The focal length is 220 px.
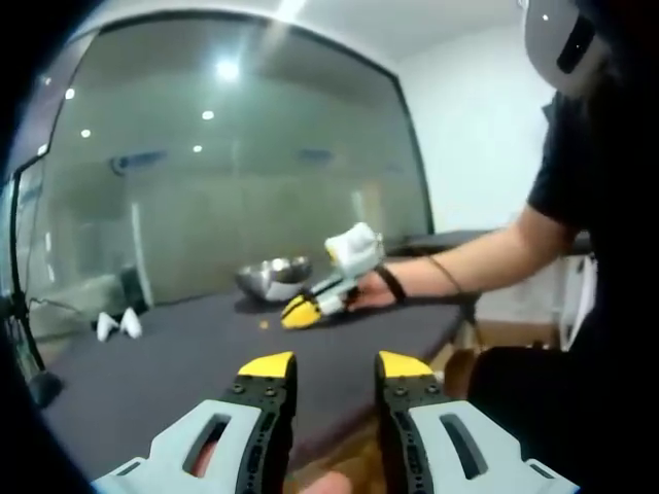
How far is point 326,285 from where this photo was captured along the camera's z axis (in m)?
0.384

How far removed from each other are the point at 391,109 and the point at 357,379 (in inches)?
69.43

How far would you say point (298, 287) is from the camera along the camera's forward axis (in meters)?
0.475

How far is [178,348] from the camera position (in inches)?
10.82

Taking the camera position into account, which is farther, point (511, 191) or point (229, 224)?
point (511, 191)

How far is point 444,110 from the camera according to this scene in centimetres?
127.4

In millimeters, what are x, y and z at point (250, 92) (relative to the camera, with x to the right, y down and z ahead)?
(-399, -736, 758)

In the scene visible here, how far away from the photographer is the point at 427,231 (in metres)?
1.602

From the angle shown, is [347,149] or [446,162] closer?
[347,149]

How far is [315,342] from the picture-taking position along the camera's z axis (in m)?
0.291

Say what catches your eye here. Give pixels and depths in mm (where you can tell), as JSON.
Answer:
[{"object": "candy", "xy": [263, 324], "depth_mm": 374}, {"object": "bowl", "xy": [273, 278], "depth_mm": 434}, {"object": "glass wall", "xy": [227, 185]}]

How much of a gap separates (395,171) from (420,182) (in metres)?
0.315

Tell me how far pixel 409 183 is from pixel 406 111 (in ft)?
2.300

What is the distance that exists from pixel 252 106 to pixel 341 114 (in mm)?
537

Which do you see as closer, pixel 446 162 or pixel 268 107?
pixel 268 107

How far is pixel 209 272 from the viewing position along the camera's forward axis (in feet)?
2.319

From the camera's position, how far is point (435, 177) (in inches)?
59.61

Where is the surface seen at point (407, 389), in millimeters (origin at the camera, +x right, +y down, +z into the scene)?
(25, 50, 64)
